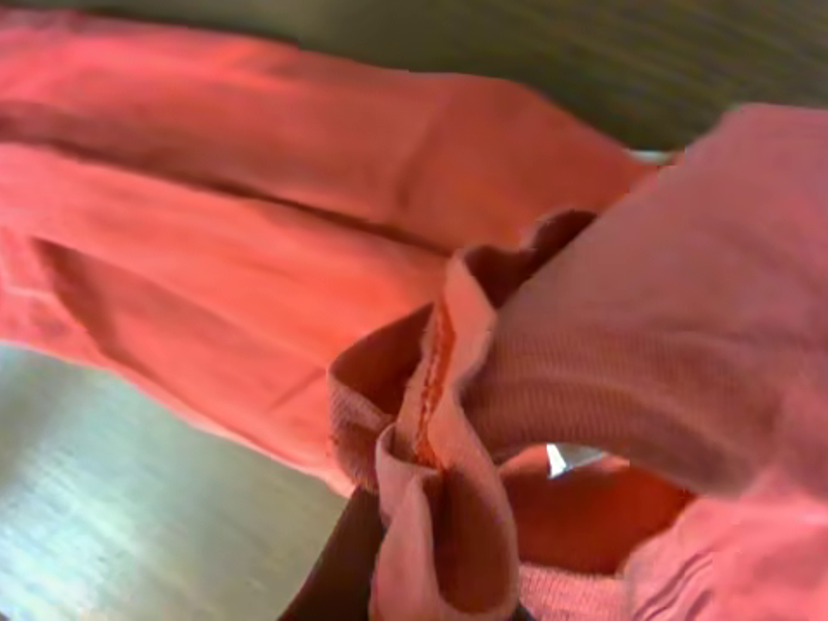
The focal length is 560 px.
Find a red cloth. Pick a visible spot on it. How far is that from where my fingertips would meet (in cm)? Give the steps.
Where the fingertips would meet: pixel (402, 514), depth ≈ 9.5 cm
Red cloth: pixel (176, 199), depth ≈ 25.3 cm
Forward = object depth − fingertip depth = 25.3 − 9.5 = 15.8 cm
Right of the fingertips ≈ -10.3 cm
Down from the fingertips ≈ -8.4 cm
Distance = √(forward² + right² + down²) = √(15.8² + (-10.3)² + (-8.4)²) = 20.6 cm
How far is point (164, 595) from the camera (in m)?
0.34
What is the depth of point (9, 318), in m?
0.30
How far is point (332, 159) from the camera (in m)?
0.23
